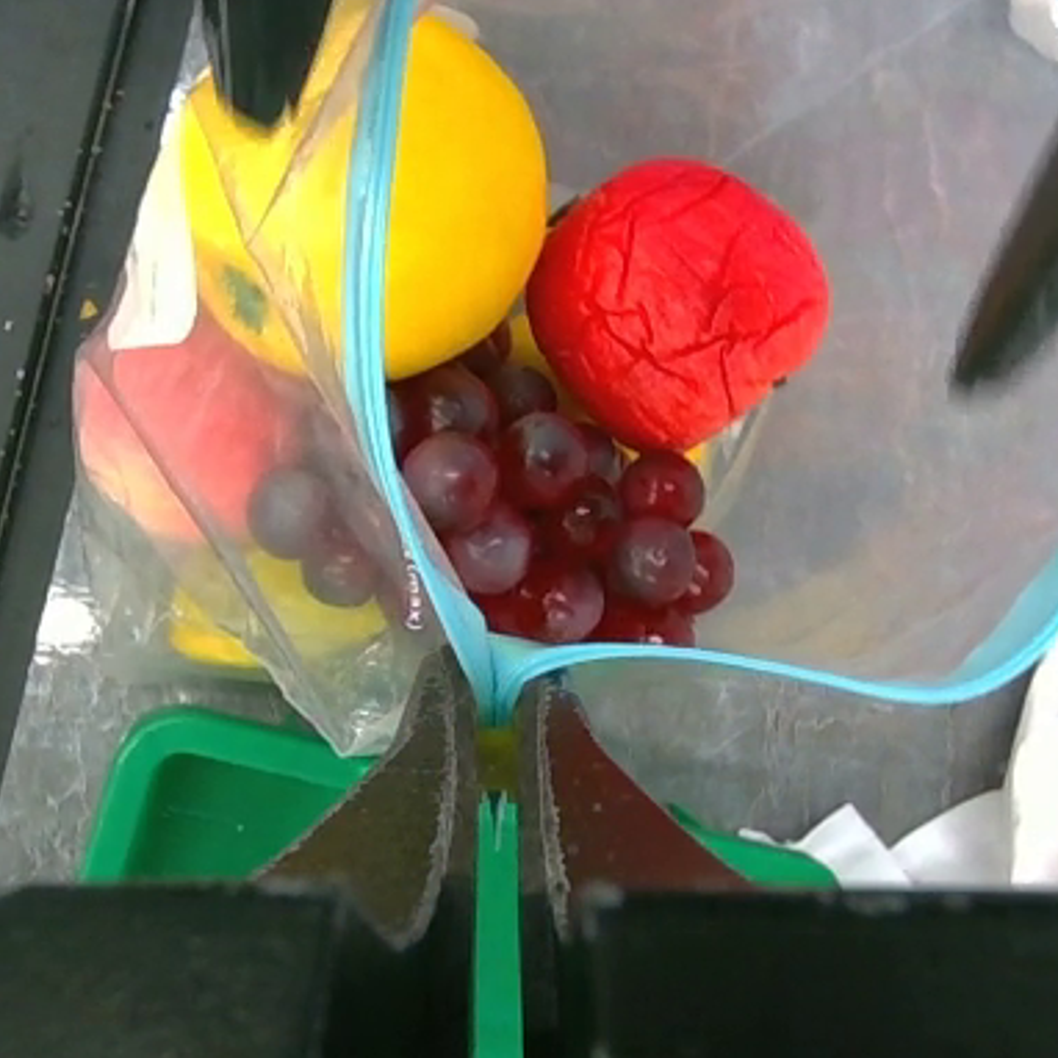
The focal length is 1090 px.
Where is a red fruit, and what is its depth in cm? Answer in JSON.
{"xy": [679, 300], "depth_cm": 23.7}
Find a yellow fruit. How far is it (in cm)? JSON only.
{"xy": [472, 170], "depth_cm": 21.3}
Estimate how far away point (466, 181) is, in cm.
21.2
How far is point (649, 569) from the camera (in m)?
0.238
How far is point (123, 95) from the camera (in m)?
0.338
